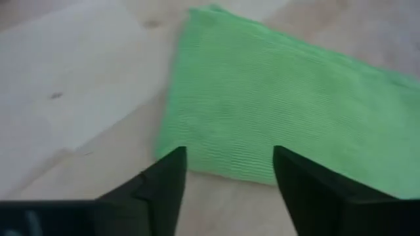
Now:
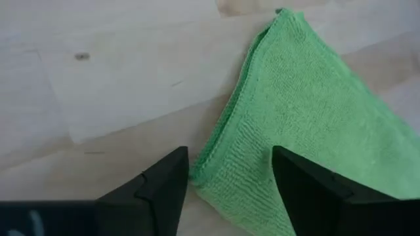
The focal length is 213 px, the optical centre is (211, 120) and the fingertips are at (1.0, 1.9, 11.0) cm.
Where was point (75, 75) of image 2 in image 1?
[56, 108]
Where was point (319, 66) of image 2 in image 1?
[241, 37]
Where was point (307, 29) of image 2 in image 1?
[219, 13]
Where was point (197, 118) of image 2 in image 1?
[152, 111]
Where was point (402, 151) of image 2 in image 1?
[337, 76]
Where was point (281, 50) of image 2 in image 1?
[201, 39]
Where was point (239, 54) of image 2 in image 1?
[170, 55]
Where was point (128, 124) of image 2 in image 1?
[103, 127]
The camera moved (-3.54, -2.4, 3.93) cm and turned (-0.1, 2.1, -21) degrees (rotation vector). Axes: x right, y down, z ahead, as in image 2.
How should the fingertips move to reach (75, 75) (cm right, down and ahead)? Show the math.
Match in image 1: (56, 108)
Lens distortion: small
Corrected for the turn = (56, 108) rotated by (0.1, -2.1, 21) degrees = (59, 50)
Parallax in y = 50 - 75 = -25 px
Pixels from centre = 50 - 120 = -70 px
Depth = (focal length * move down - pixels from centre * move ahead) / parallax = (213 * (-2.4) - (-70) * 3.93) / (-25) = (-511.2 - (-275.1)) / (-25) = -236.1 / (-25) = 9.4 cm
Right of the camera = (x - centre x) * depth / focal length = (75 - 211) * 9.4 / 213 = -6.0 cm
Down from the camera = (y - centre y) * depth / focal length = (75 - 120) * 9.4 / 213 = -2.0 cm
From the fingertips = (right, down, depth) - fingertips = (-6.0, -2.0, 9.4) - (1.0, 1.9, 11.0) = (-7.0, -3.9, -1.6) cm
Is that point where the fingertips would close? no
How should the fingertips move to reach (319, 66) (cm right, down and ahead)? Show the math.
Match in image 1: (241, 37)
Lens distortion: small
Corrected for the turn = (241, 37) rotated by (0.1, -2.1, 21) degrees = (261, 52)
Parallax in x = 261 - 319 = -58 px
Pixels from centre = 261 - 211 = 50 px
Depth = (focal length * move right - pixels from centre * move ahead) / parallax = (213 * (-3.54) - 50 * 3.93) / (-58) = (-754.02 - 196.5) / (-58) = -950.52 / (-58) = 16.4 cm
Right of the camera = (x - centre x) * depth / focal length = (319 - 211) * 16.4 / 213 = 8.3 cm
Down from the camera = (y - centre y) * depth / focal length = (66 - 120) * 16.4 / 213 = -4.2 cm
From the fingertips = (right, down, depth) - fingertips = (8.3, -4.2, 16.4) - (1.0, 1.9, 11.0) = (7.3, -6.1, 5.4) cm
Is that point where the fingertips would close? no
